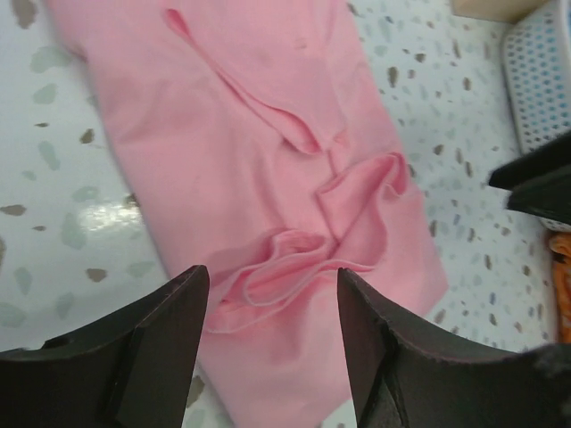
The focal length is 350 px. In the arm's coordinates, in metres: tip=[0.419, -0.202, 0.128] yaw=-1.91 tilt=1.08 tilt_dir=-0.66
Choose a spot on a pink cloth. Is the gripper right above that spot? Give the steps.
Pink cloth: pixel (254, 140)
Spot straight below the gripper: (194, 271)
Gap right in the image ≈ 0.039 m
Gap up in the image ≈ 0.100 m
Image right, in the arm's axes = (cos(yaw), sin(yaw)) = (cos(-1.91), sin(-1.91)) = (-0.333, -0.943)
Image up, in the arm's axes = (-sin(yaw), cos(yaw)) = (0.943, -0.333)
Move = gap right × image right + gap up × image up = 0.039 × (-0.333, -0.943) + 0.100 × (0.943, -0.333) = (0.081, -0.070) m
New position = tip + move = (0.419, -0.202) + (0.081, -0.070) = (0.500, -0.272) m
Length of the move = √(0.081² + (-0.070)²) = 0.107 m
Lined up (within 0.02 m)? 0.107 ≥ 0.02, so no
